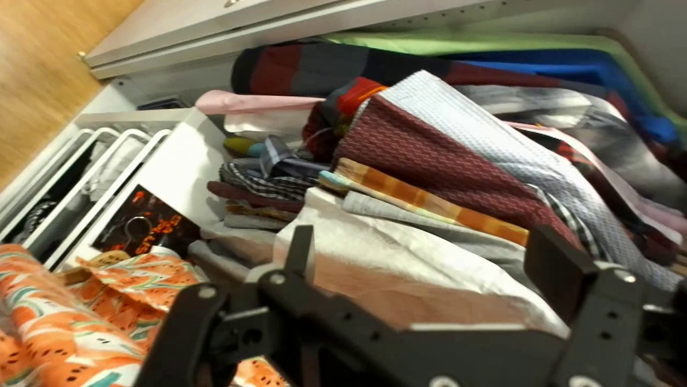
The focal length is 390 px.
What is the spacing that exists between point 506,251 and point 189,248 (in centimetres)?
69.9

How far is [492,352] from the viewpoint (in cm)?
8.9

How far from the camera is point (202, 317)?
9.7cm

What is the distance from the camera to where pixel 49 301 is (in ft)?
1.334

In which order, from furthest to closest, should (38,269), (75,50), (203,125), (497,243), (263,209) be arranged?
1. (75,50)
2. (203,125)
3. (263,209)
4. (38,269)
5. (497,243)

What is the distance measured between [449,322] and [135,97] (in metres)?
1.557

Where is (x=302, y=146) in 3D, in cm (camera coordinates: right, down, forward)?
(-7.7, -8.6, 68.9)

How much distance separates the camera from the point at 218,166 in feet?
3.007

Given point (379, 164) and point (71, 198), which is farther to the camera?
point (71, 198)

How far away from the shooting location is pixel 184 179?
85.6cm

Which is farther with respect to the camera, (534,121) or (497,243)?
(534,121)

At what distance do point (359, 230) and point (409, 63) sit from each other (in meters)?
0.307

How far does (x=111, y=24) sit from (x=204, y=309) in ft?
5.949

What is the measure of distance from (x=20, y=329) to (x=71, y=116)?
140.8cm

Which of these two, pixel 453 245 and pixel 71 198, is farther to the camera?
pixel 71 198

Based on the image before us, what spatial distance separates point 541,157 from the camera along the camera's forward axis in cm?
42.3

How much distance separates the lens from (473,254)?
399 mm

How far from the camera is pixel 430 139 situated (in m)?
0.443

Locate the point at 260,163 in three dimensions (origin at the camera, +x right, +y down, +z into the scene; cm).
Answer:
(-15.2, -5.7, 69.8)

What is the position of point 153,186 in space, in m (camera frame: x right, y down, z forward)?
(-0.394, -0.019, 0.803)

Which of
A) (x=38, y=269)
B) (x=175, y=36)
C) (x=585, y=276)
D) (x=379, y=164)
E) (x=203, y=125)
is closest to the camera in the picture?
(x=585, y=276)

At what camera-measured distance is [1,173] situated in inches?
53.07

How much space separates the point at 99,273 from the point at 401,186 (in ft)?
1.605
